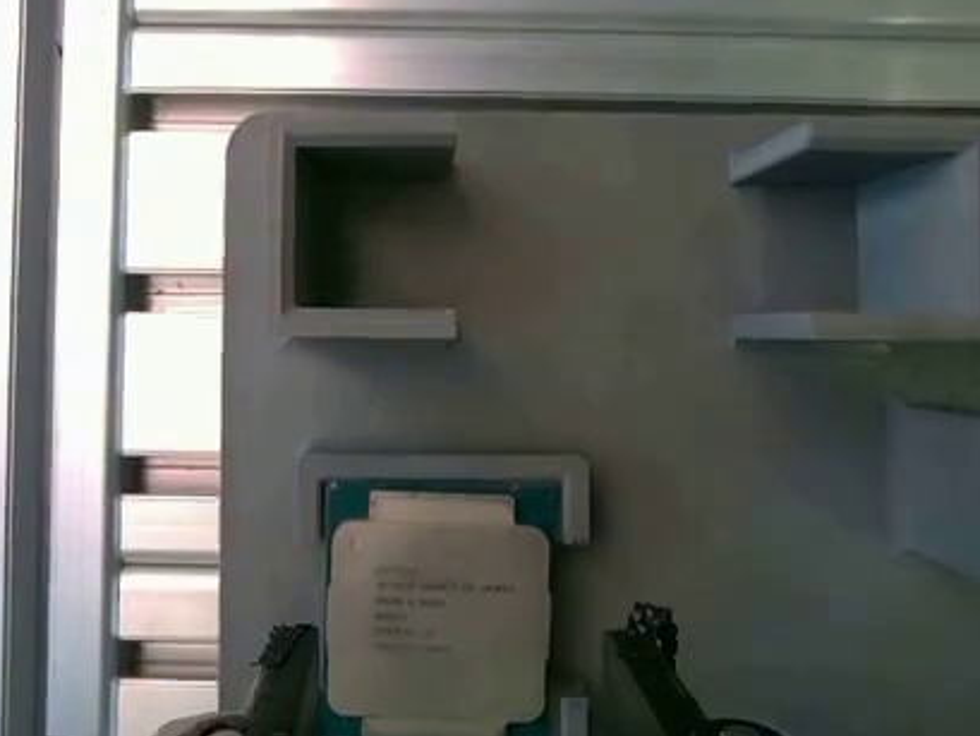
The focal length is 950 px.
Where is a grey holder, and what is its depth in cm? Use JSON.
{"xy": [873, 221], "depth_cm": 19.5}
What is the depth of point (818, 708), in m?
0.20
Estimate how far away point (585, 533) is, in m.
0.19
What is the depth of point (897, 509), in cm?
19.9
